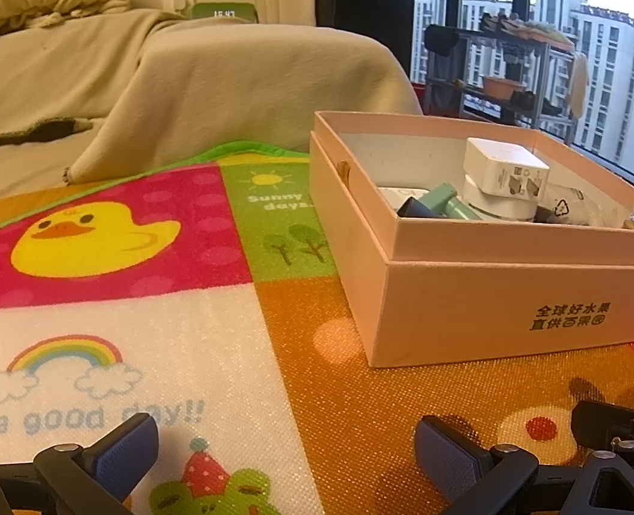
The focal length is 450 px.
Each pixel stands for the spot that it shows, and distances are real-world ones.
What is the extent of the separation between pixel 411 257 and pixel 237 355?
84 millimetres

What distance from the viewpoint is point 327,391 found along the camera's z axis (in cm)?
17.4

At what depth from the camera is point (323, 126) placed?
0.287 meters

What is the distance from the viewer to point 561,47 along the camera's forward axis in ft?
5.847

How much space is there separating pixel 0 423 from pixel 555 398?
235 mm

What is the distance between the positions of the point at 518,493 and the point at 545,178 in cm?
23.6

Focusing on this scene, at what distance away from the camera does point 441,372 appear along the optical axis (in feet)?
0.606

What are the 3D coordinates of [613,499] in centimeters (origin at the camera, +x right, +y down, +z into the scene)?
(6.5, 4.8, 7.0)

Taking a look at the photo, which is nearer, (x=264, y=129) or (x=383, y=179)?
(x=383, y=179)

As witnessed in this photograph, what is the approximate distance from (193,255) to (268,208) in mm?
81

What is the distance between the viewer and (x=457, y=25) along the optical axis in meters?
2.835

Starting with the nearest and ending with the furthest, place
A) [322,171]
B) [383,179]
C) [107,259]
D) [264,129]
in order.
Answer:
1. [107,259]
2. [322,171]
3. [383,179]
4. [264,129]

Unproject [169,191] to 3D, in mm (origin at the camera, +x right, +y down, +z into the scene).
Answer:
(-118, -56, 353)

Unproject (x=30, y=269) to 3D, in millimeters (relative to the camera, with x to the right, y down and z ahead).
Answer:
(-178, 2, 242)

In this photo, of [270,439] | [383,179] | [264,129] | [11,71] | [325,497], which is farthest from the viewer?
[11,71]

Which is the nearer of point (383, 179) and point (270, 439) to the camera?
point (270, 439)

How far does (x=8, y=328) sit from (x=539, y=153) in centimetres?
40.0

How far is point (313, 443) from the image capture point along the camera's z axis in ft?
0.494

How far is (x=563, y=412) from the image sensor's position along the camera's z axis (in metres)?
0.166

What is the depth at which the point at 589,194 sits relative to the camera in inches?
11.45

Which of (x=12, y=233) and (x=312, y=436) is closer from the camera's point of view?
(x=312, y=436)

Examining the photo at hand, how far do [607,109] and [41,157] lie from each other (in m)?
2.547

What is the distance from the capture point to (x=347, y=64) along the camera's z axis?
43.0 centimetres
